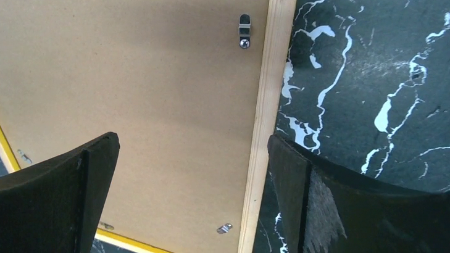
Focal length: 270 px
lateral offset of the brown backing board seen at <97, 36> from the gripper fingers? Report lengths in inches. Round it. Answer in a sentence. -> With respect to the gripper tips, the lateral displacement of the brown backing board seen at <97, 36> is 3 inches left.
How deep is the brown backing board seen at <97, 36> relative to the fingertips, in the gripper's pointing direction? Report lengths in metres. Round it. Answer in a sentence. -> The fingertips would draw level with the brown backing board seen at <97, 36> after a forward move of 0.11 metres.
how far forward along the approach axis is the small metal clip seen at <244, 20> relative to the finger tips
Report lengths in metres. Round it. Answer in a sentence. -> Depth-wise, along the approach, the small metal clip seen at <244, 20> lies in front of the fingers by 0.08 metres.
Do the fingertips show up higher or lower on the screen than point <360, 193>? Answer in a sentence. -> In the shot, the fingertips appear higher than point <360, 193>.
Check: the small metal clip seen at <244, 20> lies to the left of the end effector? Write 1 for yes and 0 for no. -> 0
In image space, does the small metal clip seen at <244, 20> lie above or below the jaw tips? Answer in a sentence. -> The small metal clip seen at <244, 20> appears above the jaw tips in the 2D image.
